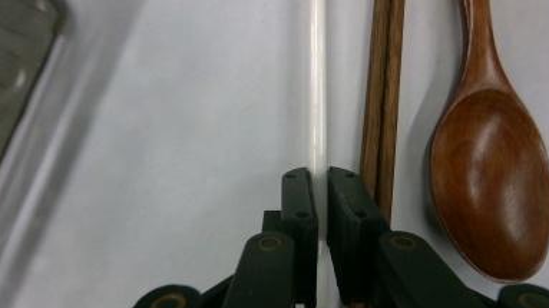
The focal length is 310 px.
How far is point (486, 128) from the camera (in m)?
0.111
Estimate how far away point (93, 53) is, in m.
0.117
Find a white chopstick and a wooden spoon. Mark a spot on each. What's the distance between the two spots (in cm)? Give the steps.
White chopstick: pixel (316, 108), depth ≈ 11.6 cm
Wooden spoon: pixel (495, 194), depth ≈ 11.3 cm
Offset in the image plane ≈ 7.3 cm
Depth offset = 11.6 − 11.3 = 0.3 cm
Total distance = √(offset in the image plane² + depth offset²) = √(7.3² + 0.3²) = 7.3 cm
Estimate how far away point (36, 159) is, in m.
0.119
